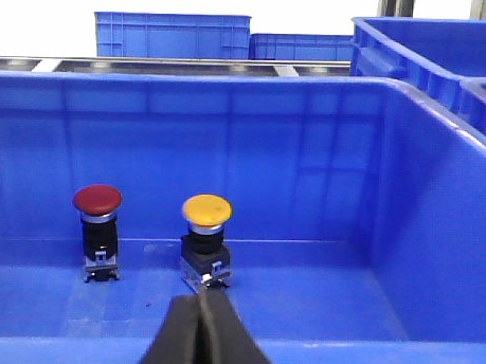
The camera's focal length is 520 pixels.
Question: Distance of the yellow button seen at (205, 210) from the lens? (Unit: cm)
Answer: 39.3 centimetres.

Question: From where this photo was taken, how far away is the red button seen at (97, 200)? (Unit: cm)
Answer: 40.5 centimetres.

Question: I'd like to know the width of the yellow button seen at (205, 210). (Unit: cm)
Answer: 3.8 centimetres.

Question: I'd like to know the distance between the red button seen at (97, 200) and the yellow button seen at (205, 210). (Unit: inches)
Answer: 3.4 inches.

